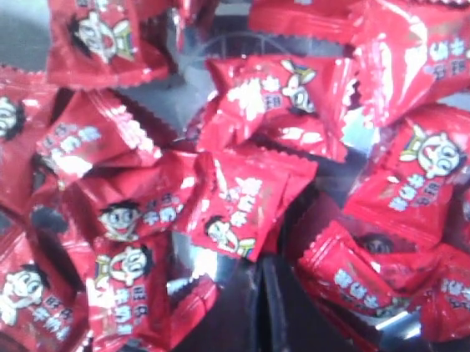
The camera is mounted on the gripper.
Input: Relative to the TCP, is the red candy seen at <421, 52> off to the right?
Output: Yes
